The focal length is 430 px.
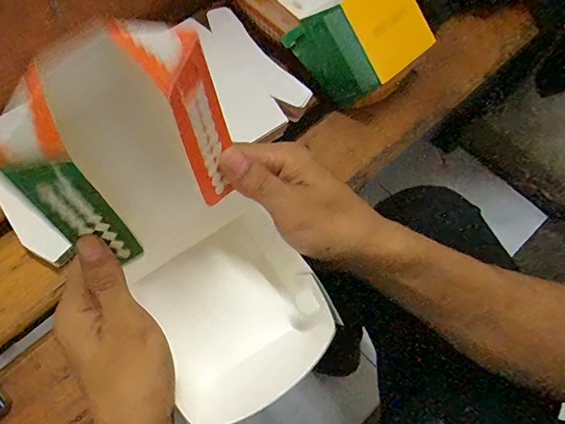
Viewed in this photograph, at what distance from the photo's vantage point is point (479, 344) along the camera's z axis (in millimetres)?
340

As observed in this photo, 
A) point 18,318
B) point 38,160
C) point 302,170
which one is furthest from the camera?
point 18,318

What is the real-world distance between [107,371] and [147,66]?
155 mm

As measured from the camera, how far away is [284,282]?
12.18 inches

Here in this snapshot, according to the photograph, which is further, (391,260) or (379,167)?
(379,167)

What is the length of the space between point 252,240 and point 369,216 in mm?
87

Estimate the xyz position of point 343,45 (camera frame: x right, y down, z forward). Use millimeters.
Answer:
(56, -163, 438)

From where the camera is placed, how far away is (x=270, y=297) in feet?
1.003

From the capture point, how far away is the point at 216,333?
0.291 meters

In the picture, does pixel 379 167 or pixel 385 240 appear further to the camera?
pixel 379 167

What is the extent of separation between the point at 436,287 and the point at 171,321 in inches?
6.95

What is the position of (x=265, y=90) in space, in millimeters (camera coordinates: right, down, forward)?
(-21, -131, 466)

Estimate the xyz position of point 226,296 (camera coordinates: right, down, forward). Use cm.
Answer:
(-4.1, 6.0, 30.2)

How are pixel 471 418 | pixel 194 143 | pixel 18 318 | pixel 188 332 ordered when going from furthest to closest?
pixel 471 418 > pixel 18 318 > pixel 188 332 > pixel 194 143

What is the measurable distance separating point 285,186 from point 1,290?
0.960 feet

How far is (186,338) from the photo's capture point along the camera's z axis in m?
0.282

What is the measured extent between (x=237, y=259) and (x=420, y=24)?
328 millimetres

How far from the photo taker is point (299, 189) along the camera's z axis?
9.96 inches

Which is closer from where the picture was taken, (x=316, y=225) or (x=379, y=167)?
(x=316, y=225)

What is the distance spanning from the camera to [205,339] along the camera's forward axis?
286 mm

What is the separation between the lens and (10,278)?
363mm

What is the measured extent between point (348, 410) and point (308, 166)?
69.4 cm

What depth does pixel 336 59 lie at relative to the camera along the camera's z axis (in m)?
0.451
